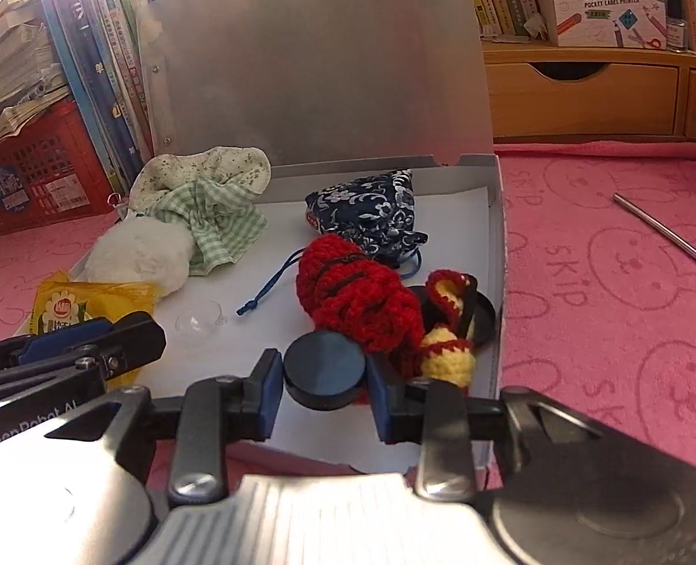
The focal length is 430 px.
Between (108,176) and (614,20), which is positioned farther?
(108,176)

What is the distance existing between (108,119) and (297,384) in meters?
0.415

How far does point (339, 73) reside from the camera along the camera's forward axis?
0.334m

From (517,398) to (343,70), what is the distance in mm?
321

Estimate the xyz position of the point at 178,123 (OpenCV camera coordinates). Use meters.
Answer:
(-0.162, -0.151, 0.370)

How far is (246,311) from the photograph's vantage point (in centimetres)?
25.5

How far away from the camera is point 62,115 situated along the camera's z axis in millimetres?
363

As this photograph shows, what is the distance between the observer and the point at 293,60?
33.8 centimetres

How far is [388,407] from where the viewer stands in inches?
3.83

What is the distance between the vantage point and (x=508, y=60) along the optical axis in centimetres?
31.6

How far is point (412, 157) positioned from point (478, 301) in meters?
0.138

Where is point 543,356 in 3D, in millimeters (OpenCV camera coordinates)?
(97, 37, 196)

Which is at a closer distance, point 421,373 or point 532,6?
point 421,373

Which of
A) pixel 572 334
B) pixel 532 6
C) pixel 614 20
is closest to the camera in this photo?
pixel 572 334

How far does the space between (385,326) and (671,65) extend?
14.39 inches

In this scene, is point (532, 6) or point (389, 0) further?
point (532, 6)

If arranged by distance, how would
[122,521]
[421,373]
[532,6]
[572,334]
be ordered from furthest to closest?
[532,6] > [572,334] > [421,373] > [122,521]

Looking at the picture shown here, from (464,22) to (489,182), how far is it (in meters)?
0.131

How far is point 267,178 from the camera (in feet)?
0.984

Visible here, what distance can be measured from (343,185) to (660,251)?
8.83 inches

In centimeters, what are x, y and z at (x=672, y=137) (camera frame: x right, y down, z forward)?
(31.4, -13.1, 30.9)

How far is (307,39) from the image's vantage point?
12.83 inches

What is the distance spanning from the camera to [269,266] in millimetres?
288
